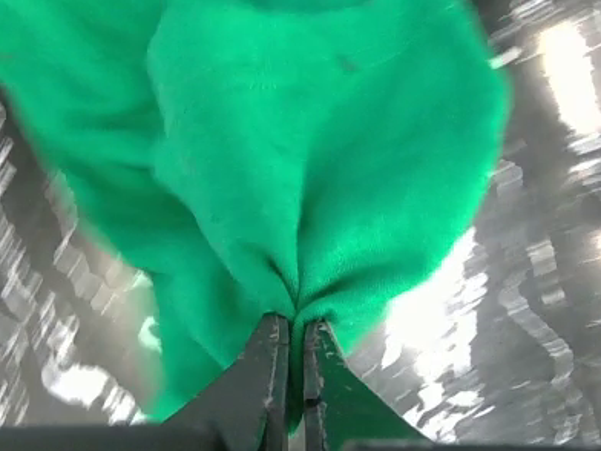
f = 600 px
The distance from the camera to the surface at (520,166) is 334 millimeters.
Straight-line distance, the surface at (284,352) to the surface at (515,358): 279 millimeters.
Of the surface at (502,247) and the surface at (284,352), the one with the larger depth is the surface at (502,247).
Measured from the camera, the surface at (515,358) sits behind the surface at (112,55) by 78 millimeters.
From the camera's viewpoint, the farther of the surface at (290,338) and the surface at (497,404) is the surface at (497,404).
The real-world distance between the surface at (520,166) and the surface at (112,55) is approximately 221 millimeters.
